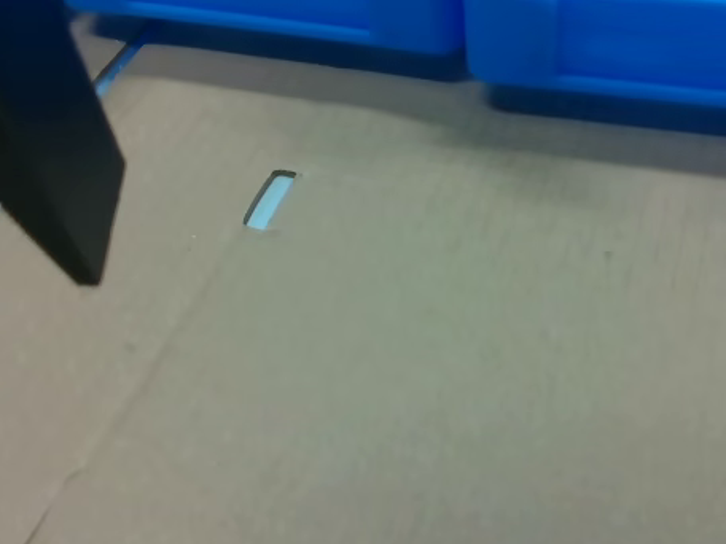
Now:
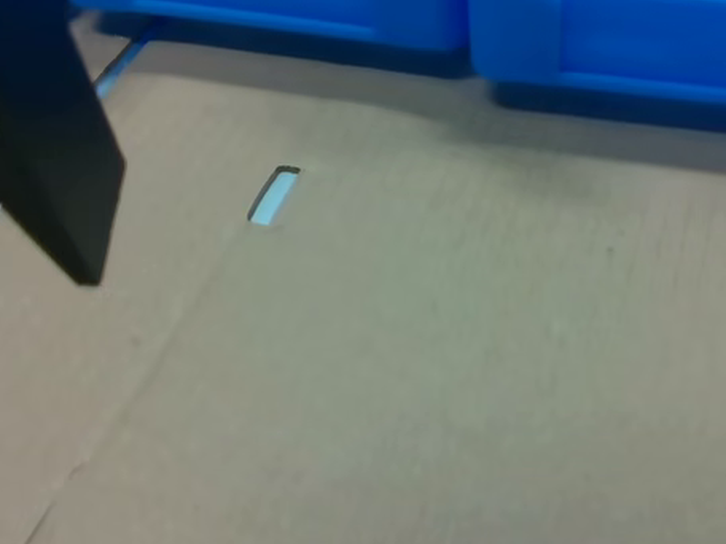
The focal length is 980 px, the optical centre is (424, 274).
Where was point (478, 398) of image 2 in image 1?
[475, 402]
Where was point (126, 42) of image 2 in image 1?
[121, 45]
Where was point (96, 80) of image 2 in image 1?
[94, 81]
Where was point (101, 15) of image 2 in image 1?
[96, 17]
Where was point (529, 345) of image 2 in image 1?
[526, 349]
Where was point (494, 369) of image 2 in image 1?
[491, 373]
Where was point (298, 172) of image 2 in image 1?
[294, 176]
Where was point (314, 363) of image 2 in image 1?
[311, 367]
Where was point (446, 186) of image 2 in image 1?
[443, 190]
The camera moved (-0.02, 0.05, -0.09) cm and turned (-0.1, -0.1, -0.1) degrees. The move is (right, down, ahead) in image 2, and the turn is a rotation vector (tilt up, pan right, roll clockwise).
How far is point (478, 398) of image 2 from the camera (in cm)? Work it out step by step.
Match in image 1: (475, 402)
Lens distortion: small
Without the rotation = (475, 402) rotated by (0.1, 0.1, 0.1) degrees = (476, 400)
Parallax in x = 476 - 478 = -2 px, too small to triangulate
Estimated depth ≈ 25.6 cm
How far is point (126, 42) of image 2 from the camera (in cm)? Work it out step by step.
Match in image 1: (121, 45)
Lens distortion: small
Without the rotation = (121, 45) rotated by (0.1, 0.1, 0.1) degrees = (123, 43)
Parallax in x = 123 - 126 = -3 px, too small to triangulate
Estimated depth ≈ 37.1 cm
